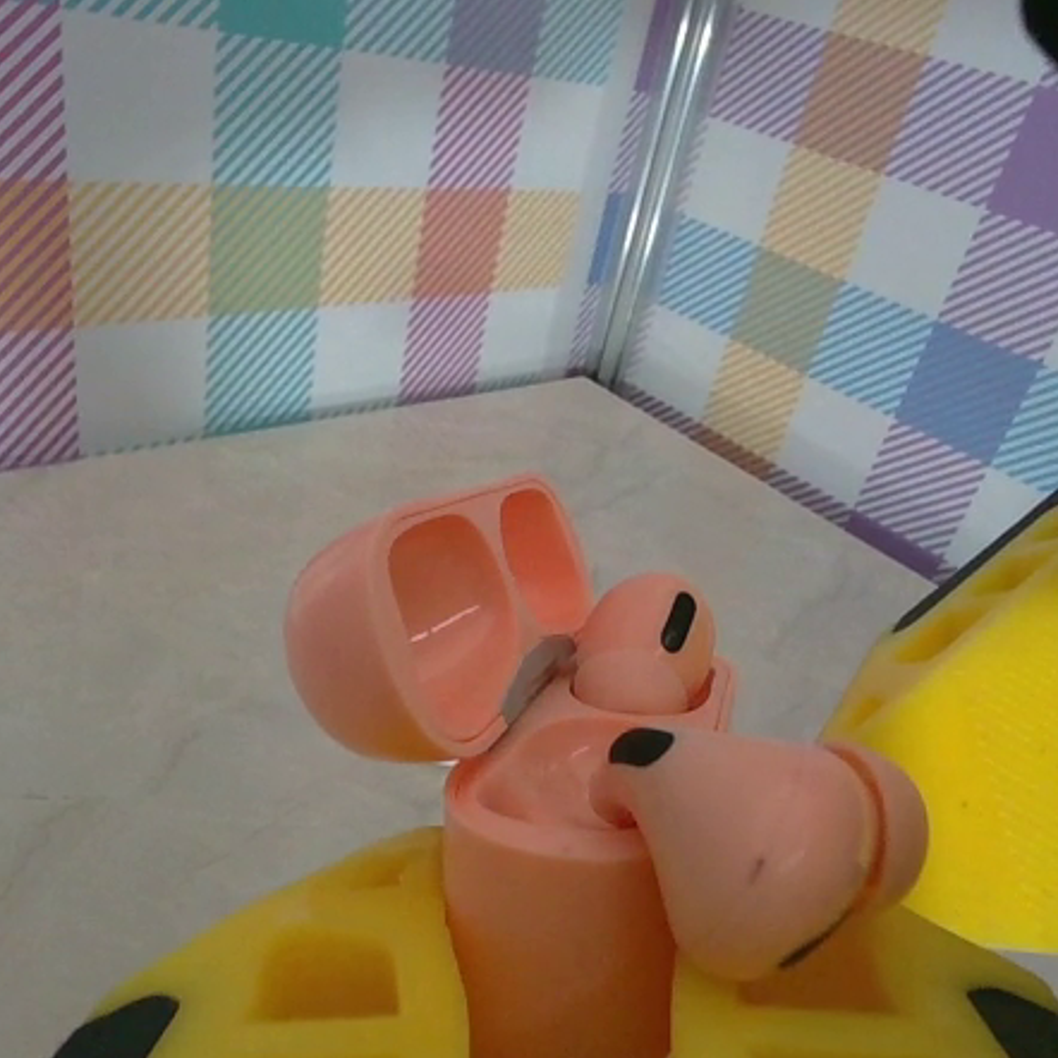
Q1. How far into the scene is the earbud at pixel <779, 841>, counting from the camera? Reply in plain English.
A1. 0.057 meters.

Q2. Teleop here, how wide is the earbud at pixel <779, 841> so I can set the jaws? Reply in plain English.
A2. Around 0.017 meters, I'd say.

